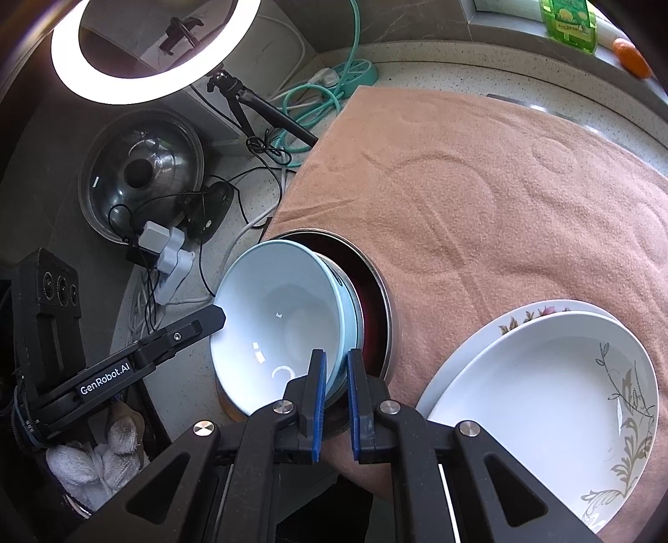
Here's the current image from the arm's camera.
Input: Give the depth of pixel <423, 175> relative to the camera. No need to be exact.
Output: 0.22 m.
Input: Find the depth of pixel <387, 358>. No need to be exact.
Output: 0.15 m.
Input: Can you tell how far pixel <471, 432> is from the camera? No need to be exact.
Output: 0.06 m.
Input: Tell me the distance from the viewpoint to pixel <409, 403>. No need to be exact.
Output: 0.18 m.
